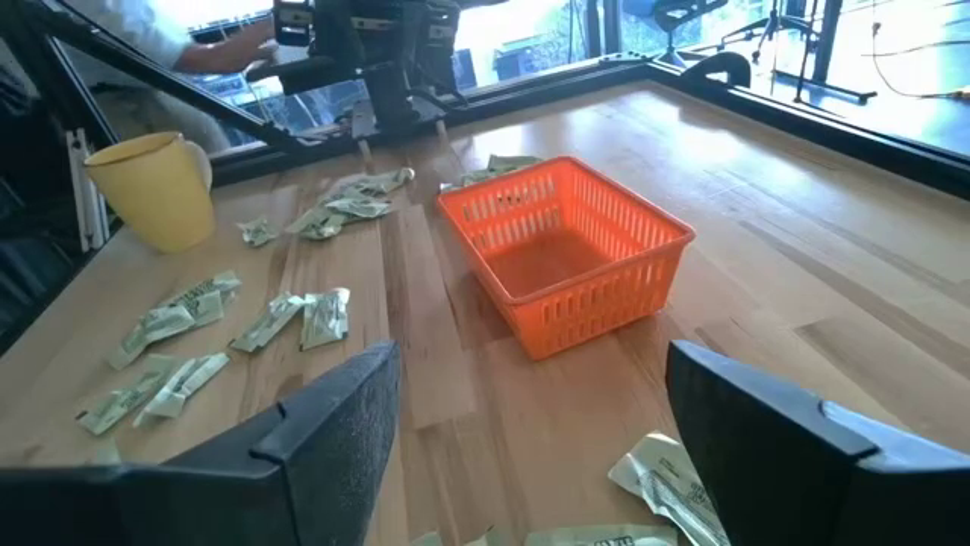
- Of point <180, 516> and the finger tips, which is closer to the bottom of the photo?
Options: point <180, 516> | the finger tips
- point <180, 516>
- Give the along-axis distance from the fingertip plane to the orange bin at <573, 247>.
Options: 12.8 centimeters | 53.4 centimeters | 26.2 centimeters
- 26.2 centimeters
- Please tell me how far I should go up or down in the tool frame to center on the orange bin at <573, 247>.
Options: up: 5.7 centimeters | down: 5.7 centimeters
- down: 5.7 centimeters
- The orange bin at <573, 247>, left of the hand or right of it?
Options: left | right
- right
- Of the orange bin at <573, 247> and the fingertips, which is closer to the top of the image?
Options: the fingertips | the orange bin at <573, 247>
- the orange bin at <573, 247>
